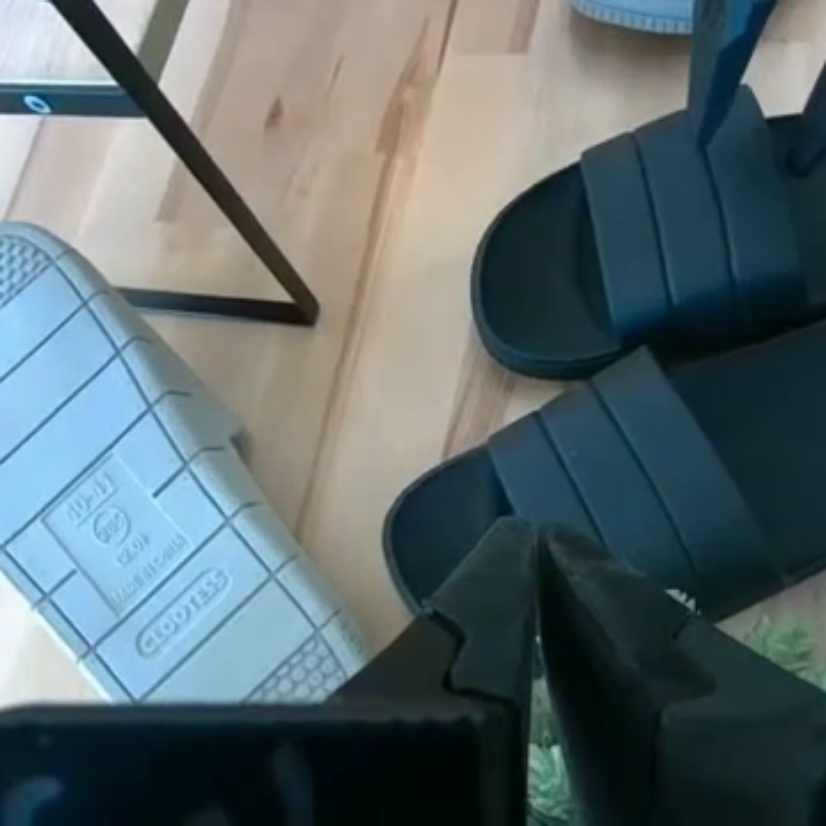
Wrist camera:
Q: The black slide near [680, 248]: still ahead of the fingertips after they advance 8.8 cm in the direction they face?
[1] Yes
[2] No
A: 1
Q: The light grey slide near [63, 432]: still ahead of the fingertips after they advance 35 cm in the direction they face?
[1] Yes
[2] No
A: 2
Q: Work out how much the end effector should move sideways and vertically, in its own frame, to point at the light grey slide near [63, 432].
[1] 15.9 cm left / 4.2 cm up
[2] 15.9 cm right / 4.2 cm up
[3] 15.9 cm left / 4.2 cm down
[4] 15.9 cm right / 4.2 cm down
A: 3
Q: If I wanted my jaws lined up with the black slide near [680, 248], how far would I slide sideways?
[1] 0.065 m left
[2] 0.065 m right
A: 2
